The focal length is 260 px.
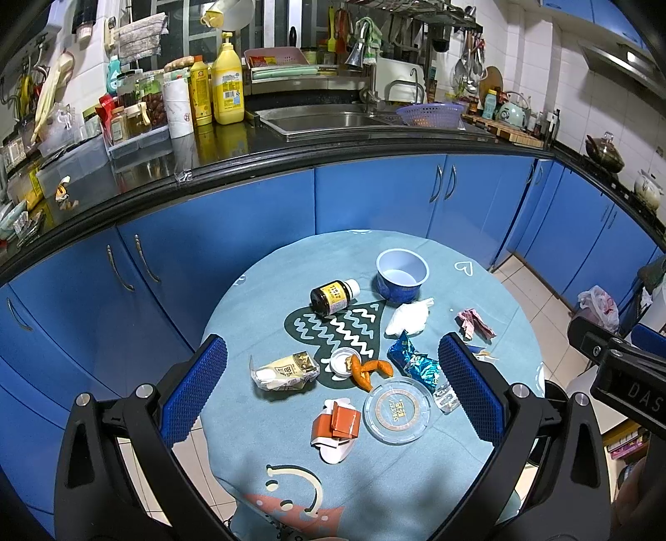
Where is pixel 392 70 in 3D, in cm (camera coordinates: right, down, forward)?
(24.8, -80.6, 79.9)

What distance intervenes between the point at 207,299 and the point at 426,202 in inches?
23.62

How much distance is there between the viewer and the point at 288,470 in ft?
0.722

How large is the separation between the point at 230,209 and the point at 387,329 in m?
0.323

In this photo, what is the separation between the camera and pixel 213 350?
0.095 metres

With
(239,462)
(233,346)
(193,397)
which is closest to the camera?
(193,397)

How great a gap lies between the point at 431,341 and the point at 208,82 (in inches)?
34.54

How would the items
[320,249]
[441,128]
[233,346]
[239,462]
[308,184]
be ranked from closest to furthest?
[239,462]
[233,346]
[308,184]
[320,249]
[441,128]

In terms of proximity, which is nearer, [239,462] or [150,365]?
[239,462]

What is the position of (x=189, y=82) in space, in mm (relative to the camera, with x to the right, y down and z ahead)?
(-435, -565, 539)

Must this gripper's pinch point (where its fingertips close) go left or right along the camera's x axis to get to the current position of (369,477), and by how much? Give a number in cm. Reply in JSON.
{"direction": "right", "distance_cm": 4.3}

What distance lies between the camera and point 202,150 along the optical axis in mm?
426

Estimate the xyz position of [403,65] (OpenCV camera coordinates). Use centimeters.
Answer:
(30.4, -85.7, 81.1)

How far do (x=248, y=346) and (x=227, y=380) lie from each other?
0.062 metres

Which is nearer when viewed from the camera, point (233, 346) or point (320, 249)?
point (233, 346)

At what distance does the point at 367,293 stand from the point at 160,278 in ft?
1.276

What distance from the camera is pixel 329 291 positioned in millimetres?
363

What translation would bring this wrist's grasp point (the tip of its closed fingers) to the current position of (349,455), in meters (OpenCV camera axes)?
(0.020, 0.179, 0.107)

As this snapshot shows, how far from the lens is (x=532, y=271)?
1.339 meters

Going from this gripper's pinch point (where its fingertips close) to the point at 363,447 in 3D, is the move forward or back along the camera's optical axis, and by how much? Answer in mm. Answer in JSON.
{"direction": "forward", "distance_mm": 114}

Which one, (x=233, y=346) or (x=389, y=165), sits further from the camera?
(x=389, y=165)

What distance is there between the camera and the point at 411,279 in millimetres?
432

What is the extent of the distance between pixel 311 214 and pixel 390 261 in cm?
18.6

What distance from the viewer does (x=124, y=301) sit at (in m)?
0.395

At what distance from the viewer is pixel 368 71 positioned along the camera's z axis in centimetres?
74.1

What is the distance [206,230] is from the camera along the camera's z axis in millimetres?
411

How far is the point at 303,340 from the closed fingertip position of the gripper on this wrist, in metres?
0.236
